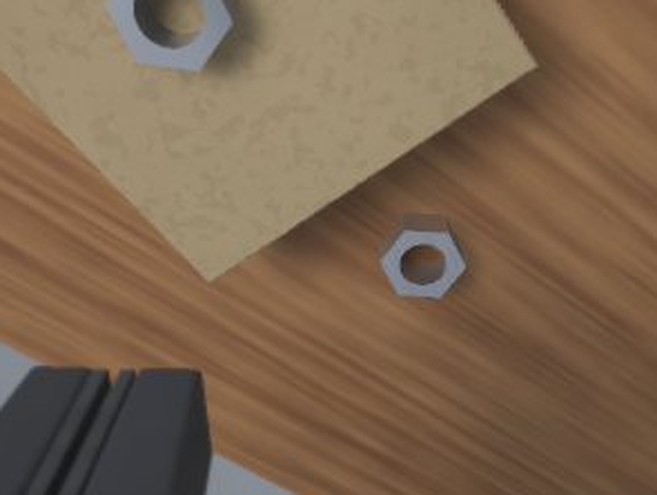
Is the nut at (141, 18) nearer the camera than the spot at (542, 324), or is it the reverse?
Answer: The nut at (141, 18) is closest.
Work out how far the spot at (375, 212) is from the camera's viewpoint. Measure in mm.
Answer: I'd estimate 280 millimetres.
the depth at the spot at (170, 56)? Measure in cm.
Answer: It's 19.5 centimetres away.
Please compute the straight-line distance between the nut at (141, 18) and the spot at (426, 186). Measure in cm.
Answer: 11.6 centimetres or so.
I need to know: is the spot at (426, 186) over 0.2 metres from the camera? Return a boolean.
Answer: True
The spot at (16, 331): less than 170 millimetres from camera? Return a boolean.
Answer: False
